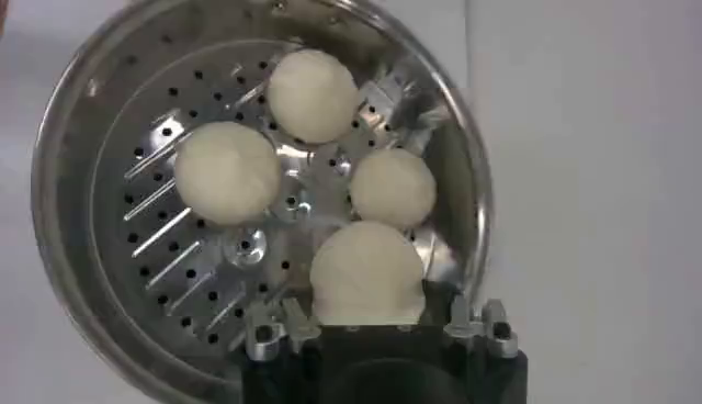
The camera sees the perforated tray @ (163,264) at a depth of 10.0 inches.
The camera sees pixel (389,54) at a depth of 11.4 inches.
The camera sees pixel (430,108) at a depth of 11.9 inches.
